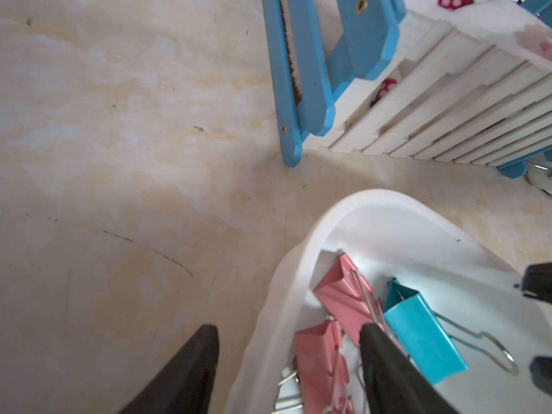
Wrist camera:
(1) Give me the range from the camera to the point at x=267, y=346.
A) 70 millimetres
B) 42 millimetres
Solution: A) 70 millimetres
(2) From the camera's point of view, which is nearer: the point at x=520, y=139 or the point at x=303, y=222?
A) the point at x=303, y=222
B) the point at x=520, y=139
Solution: A) the point at x=303, y=222
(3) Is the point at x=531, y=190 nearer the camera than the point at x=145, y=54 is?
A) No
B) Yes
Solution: A) No
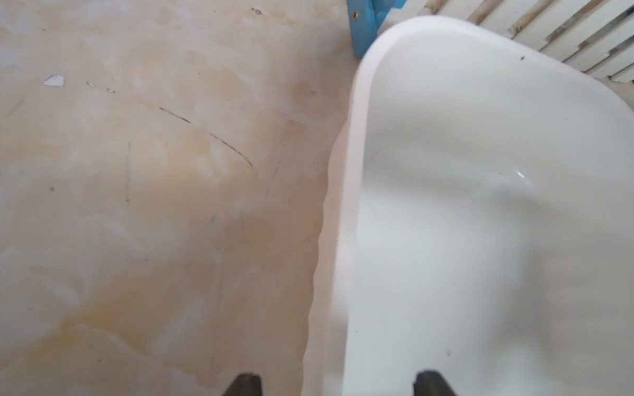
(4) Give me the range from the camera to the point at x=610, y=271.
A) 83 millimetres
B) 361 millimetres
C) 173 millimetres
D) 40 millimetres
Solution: C) 173 millimetres
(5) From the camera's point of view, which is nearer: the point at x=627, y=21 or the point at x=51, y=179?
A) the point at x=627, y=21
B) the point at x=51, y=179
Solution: B) the point at x=51, y=179
